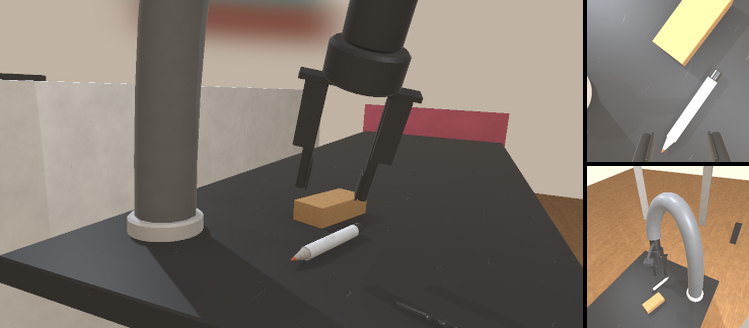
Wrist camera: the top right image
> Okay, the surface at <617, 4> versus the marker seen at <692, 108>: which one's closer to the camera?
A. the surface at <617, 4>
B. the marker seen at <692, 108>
B
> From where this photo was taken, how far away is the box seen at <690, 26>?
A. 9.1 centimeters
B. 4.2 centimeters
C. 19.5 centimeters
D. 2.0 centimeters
C
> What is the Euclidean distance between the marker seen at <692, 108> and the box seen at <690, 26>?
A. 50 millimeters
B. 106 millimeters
B
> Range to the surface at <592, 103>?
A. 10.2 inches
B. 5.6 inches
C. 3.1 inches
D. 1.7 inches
A
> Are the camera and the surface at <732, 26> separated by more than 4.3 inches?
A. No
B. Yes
B
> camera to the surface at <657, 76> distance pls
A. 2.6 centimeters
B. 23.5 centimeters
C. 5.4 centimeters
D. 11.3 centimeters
B
